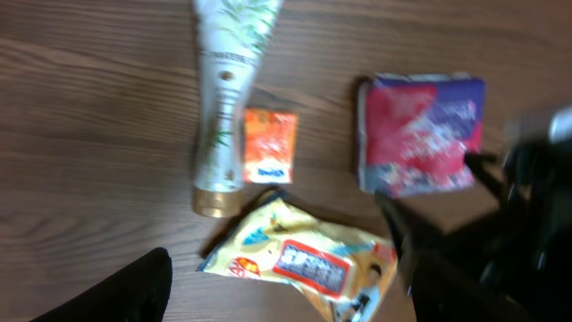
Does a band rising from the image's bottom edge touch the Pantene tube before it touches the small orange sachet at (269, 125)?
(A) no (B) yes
(A)
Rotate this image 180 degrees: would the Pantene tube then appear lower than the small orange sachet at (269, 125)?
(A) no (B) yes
(B)
